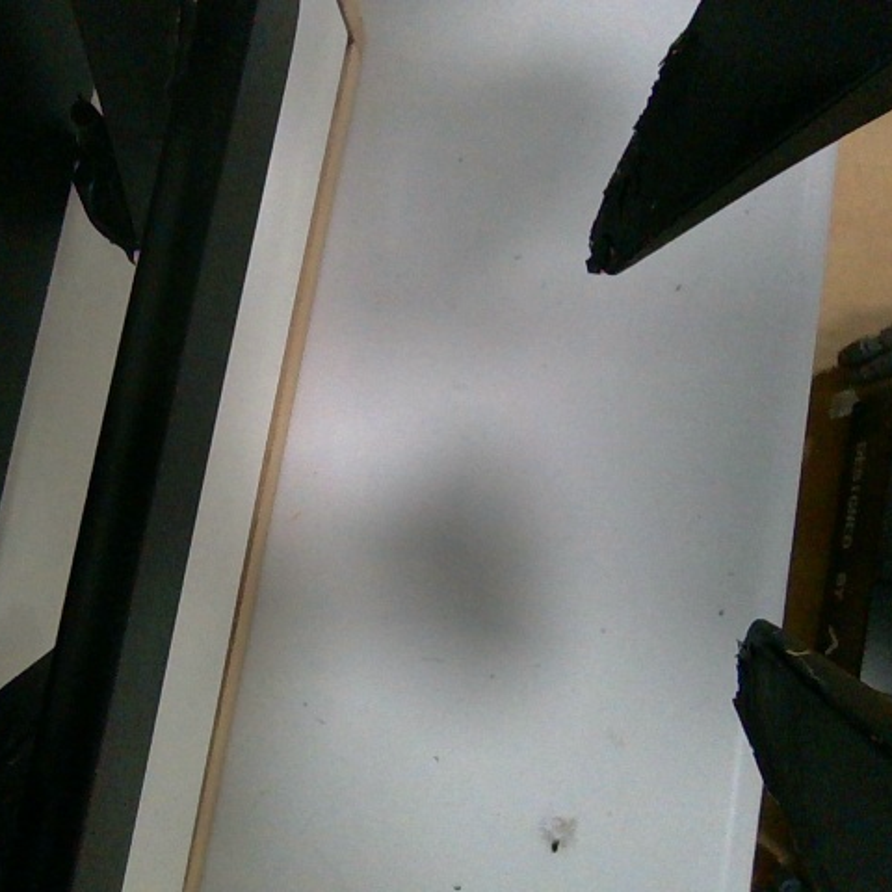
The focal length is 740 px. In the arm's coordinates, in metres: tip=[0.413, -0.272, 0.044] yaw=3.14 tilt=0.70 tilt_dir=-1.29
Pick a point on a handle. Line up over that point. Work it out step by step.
Handle: pixel (168, 448)
Going straight down, the gripper lands at: (480, 586)
Offset right in the picture ≈ -0.018 m
Offset up in the picture ≈ 0.016 m
Picture right, in the arm's axes = (cos(yaw), sin(yaw)) = (cos(3.14), sin(3.14)) = (-1.000, 0.002)
Picture up, in the arm's axes = (-sin(yaw), cos(yaw)) = (-0.002, -1.000)
Move = offset right × picture right + offset up × picture up = -0.018 × (-1.000, 0.002) + 0.016 × (-0.002, -1.000) = (0.018, -0.016) m
New position = tip + move = (0.413, -0.272) + (0.018, -0.016) = (0.431, -0.288) m
Distance to move = √(0.018² + (-0.016)²) = 0.024 m
Lined up already (within 0.02 m)? 0.024 ≥ 0.02, so no
